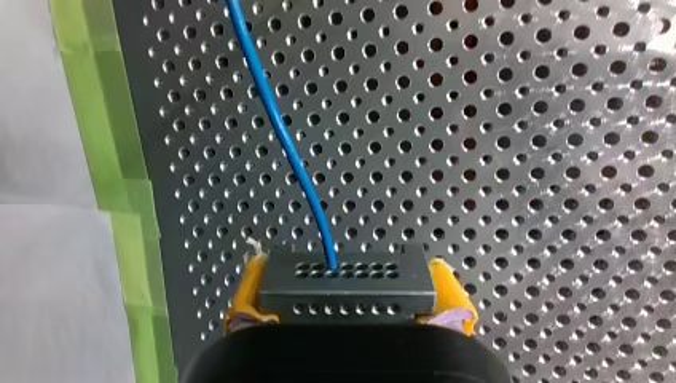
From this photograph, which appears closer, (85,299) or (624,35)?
(624,35)

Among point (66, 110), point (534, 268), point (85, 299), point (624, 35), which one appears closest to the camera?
point (624, 35)

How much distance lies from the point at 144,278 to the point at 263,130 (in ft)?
0.55

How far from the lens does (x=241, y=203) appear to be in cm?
35.5

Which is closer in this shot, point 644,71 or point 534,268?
point 644,71

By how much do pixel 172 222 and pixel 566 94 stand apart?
0.29 meters

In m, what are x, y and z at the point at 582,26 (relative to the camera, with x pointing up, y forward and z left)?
(0.100, 0.270, -0.136)

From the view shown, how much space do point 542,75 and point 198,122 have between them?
0.745ft

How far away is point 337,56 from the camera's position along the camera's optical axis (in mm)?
308

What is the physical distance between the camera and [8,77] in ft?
1.20

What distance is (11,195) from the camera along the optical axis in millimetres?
400

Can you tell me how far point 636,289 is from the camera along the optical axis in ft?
1.01

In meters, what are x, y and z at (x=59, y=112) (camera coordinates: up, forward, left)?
(0.070, 0.364, 0.211)

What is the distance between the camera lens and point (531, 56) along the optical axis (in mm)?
280

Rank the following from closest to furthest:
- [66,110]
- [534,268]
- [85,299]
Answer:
[534,268] → [66,110] → [85,299]

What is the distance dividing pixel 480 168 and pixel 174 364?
0.30 m

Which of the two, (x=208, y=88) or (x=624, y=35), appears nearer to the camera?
(x=624, y=35)

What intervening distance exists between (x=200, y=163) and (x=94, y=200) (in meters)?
0.10

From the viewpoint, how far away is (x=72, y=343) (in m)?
0.45

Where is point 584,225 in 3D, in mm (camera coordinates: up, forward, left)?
(-13, 303, -154)

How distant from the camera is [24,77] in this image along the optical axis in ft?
1.19

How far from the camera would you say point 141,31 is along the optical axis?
32.9cm

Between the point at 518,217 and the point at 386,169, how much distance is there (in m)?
0.09
